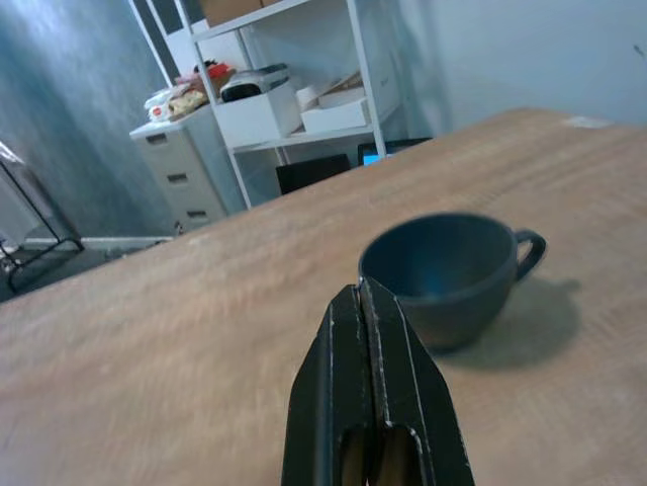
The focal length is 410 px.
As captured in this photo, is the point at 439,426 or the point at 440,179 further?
the point at 440,179

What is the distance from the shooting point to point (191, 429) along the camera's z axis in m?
0.279

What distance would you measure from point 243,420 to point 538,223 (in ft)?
0.939

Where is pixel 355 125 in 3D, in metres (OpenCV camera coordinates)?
(0.077, -0.316, 1.115)

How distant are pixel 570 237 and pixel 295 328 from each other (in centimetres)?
23.2

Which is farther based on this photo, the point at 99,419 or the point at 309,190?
the point at 309,190

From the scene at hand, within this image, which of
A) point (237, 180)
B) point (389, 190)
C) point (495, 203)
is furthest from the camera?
point (237, 180)

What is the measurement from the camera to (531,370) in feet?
0.780

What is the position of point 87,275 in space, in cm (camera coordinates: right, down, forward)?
(-33.8, 4.8, 57.9)

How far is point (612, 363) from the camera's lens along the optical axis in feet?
0.739

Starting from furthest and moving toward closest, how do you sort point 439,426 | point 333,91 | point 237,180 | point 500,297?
point 237,180 → point 333,91 → point 500,297 → point 439,426

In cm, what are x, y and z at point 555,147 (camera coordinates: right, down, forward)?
(26.0, -10.8, 46.7)

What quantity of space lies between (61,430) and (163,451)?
0.108 meters

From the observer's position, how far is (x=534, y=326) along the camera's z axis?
0.864 ft

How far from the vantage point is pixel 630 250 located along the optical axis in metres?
0.293

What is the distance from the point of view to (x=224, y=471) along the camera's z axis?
243 mm

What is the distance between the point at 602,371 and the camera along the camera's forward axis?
223mm

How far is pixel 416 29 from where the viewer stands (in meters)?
1.172

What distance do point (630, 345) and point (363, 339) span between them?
22.6cm

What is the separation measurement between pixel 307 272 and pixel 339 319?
1.049 feet

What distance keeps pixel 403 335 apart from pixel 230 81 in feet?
4.304

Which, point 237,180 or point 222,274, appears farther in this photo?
point 237,180

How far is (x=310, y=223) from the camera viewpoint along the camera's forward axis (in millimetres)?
498
